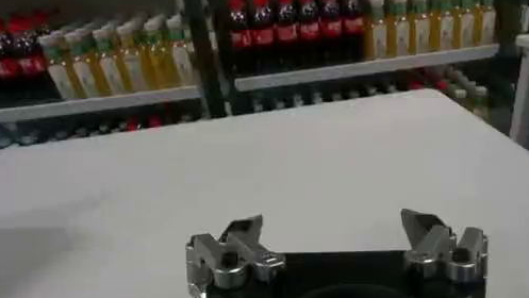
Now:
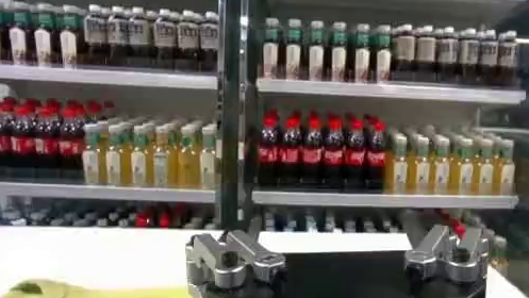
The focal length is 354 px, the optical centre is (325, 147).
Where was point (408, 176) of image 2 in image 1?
[388, 39]
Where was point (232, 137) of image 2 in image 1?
[200, 27]
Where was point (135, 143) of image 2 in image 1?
[100, 49]
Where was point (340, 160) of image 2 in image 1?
[316, 33]
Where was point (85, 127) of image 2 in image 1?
[40, 40]
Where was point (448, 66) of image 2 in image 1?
out of view
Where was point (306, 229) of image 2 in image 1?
[293, 106]
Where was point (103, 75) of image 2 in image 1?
out of view
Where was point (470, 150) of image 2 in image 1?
[450, 2]
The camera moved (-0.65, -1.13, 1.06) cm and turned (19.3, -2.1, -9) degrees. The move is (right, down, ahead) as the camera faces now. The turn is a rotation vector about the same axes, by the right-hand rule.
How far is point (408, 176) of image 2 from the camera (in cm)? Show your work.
Same point in image 1: (388, 39)
Lens distortion: small
With the camera's turn undone = (388, 39) rotated by (-19.3, 2.1, 9) degrees = (405, 172)
Disparity in y = 172 - 176 = -4 px, too small to triangulate
Estimated depth ~ 117.2 cm
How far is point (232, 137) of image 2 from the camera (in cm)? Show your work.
Same point in image 1: (200, 27)
Lens distortion: small
With the camera's turn undone = (200, 27) rotated by (-19.3, 2.1, 9) degrees = (231, 135)
Disparity in y = 135 - 137 = -2 px, too small to triangulate
Estimated depth ~ 102.0 cm
